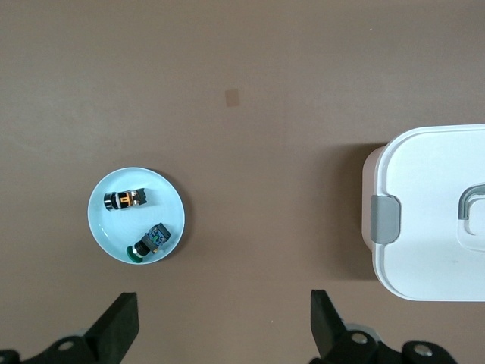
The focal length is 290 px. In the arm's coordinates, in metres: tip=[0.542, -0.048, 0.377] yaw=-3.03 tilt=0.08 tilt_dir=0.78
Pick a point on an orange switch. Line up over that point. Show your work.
Orange switch: at (126, 198)
Going straight down, the gripper lands at: (251, 190)
Error right in the image ~ -0.223 m
Error up in the image ~ -0.007 m
Image right, in the arm's axes = (cos(yaw), sin(yaw)) = (cos(-3.03), sin(-3.03)) = (-0.994, -0.111)
Image up, in the arm's axes = (-sin(yaw), cos(yaw)) = (0.111, -0.994)
Move = error right * image right + error up * image up = -0.223 * (-0.994, -0.111) + (-0.007) * (0.111, -0.994) = (0.221, 0.032) m
Target = tip + move = (0.542, -0.048) + (0.221, 0.032) = (0.763, -0.016) m
Distance to move = sqrt(0.221**2 + 0.032**2) = 0.223 m
Lined up already (within 0.02 m)? 0.223 >= 0.02, so no
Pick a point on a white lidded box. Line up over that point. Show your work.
White lidded box: at (432, 213)
Going straight down, the gripper lands at: (251, 190)
Error right in the image ~ 0.242 m
Error up in the image ~ -0.009 m
Image right, in the arm's axes = (cos(yaw), sin(yaw)) = (cos(-3.03), sin(-3.03)) = (-0.994, -0.111)
Image up, in the arm's axes = (-sin(yaw), cos(yaw)) = (0.111, -0.994)
Move = error right * image right + error up * image up = 0.242 * (-0.994, -0.111) + (-0.009) * (0.111, -0.994) = (-0.242, -0.018) m
Target = tip + move = (0.542, -0.048) + (-0.242, -0.018) = (0.300, -0.066) m
Distance to move = sqrt((-0.242)**2 + (-0.018)**2) = 0.243 m
Lined up already (within 0.02 m)? 0.243 >= 0.02, so no
